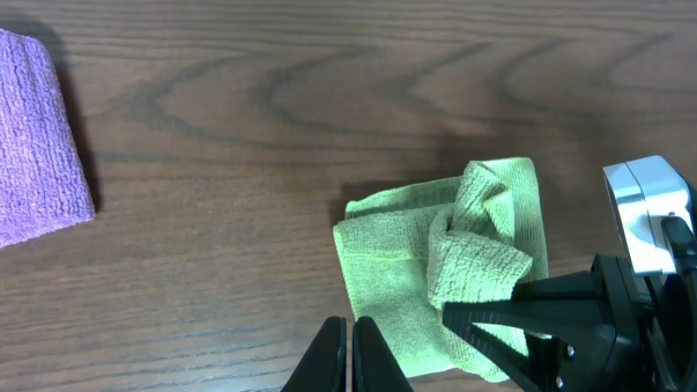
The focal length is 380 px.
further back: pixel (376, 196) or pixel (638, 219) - Pixel (376, 196)
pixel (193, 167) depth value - 27.5 cm
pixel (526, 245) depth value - 25.6 cm
